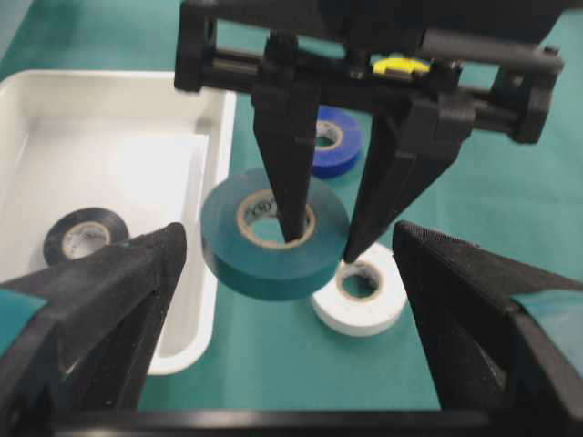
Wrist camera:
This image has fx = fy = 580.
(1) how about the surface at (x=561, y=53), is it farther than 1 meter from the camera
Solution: no
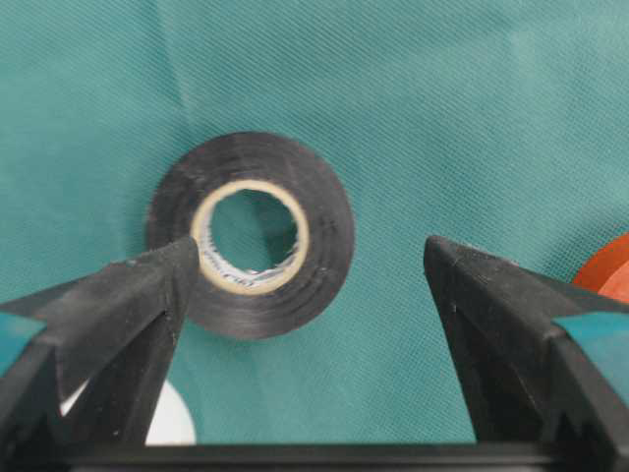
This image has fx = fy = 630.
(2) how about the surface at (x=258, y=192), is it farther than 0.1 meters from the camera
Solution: yes
